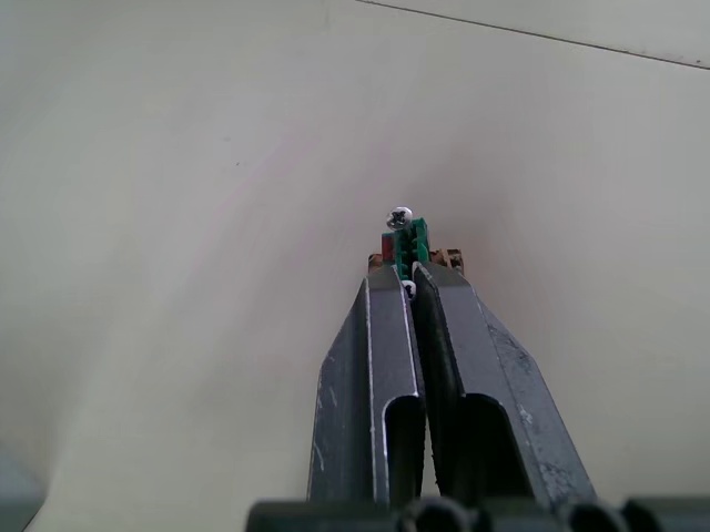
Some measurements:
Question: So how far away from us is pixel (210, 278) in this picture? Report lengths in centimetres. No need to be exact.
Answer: 13

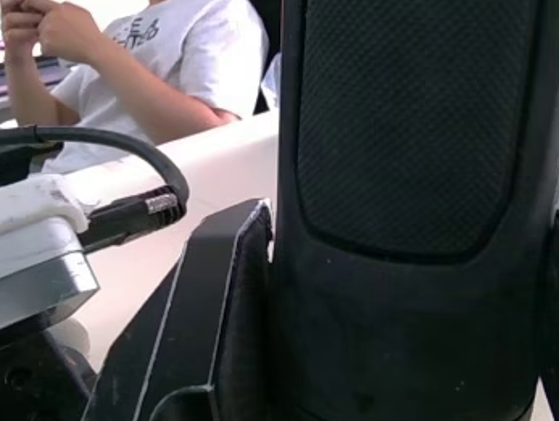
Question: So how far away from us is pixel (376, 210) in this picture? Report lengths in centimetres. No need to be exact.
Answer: 7

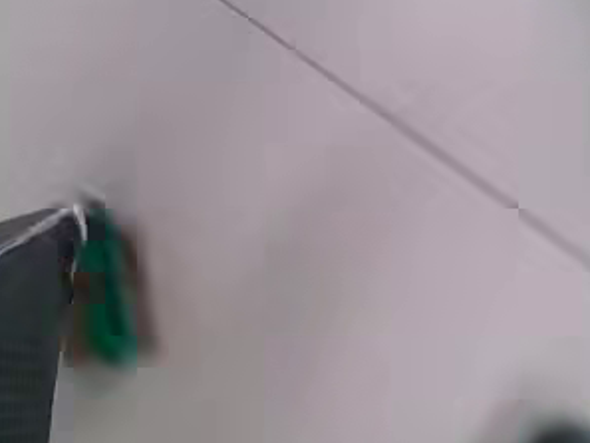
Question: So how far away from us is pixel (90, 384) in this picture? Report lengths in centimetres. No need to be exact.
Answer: 21

